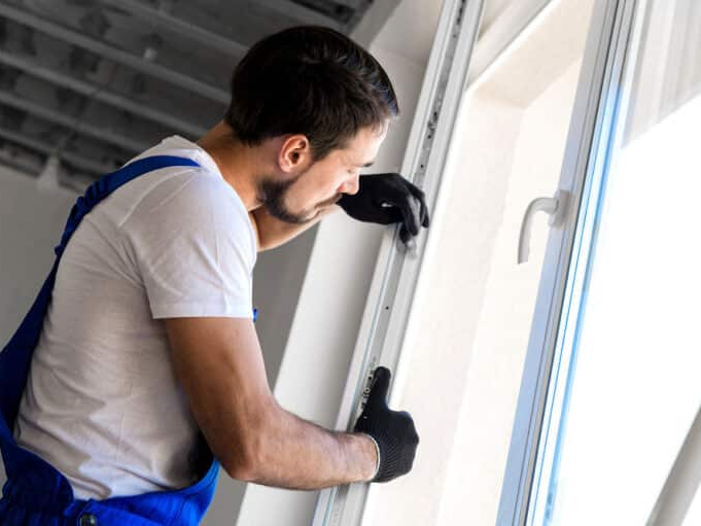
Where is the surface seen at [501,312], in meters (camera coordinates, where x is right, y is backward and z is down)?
(0.49, -3.02, 0.16)

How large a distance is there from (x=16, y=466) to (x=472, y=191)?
1.58m

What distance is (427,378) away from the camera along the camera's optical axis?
97.1 inches

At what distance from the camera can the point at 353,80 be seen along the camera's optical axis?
1758mm

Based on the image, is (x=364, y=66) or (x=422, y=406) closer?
(x=364, y=66)

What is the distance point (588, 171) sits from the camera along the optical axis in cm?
169

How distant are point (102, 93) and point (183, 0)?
0.99 metres

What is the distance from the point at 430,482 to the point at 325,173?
1.03m

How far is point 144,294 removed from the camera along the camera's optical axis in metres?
1.50

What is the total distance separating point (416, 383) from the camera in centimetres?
245

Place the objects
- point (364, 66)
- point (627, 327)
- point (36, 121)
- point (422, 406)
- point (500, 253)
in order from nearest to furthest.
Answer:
point (627, 327)
point (364, 66)
point (422, 406)
point (500, 253)
point (36, 121)

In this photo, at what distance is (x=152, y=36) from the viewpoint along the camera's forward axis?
392 cm

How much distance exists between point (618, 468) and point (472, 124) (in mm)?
1612

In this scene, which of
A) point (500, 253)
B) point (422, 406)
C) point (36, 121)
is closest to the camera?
point (422, 406)

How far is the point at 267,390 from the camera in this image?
1.47 metres

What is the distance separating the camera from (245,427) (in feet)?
4.73

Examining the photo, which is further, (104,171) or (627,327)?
(104,171)

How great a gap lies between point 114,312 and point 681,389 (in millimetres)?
867

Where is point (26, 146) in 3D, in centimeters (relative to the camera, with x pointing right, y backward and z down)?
(-190, -547, -68)

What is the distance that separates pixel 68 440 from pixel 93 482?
0.08 meters

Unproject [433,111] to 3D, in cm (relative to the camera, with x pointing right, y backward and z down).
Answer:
(20, -223, -36)

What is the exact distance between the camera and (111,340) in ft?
4.94

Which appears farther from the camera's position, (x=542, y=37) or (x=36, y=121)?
(x=36, y=121)
